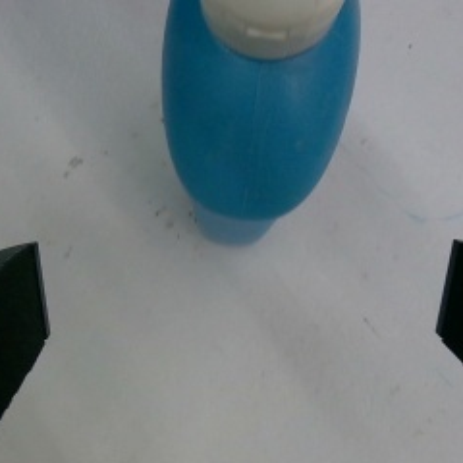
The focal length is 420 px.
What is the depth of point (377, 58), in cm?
27.1
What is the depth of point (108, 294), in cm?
26.5
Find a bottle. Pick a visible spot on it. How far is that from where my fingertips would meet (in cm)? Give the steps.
Where the fingertips would meet: pixel (229, 255), depth ≈ 11.2 cm
Bottle: pixel (257, 116), depth ≈ 10.1 cm
Forward = object depth - fingertip depth = 10.1 - 11.2 = -1.1 cm
Right of the fingertips ≈ 0.6 cm
Down from the fingertips ≈ -3.4 cm
Straight-line distance = √(forward² + right² + down²) = √((-1.1)² + 0.6² + (-3.4)²) = 3.6 cm
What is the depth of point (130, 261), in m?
0.266
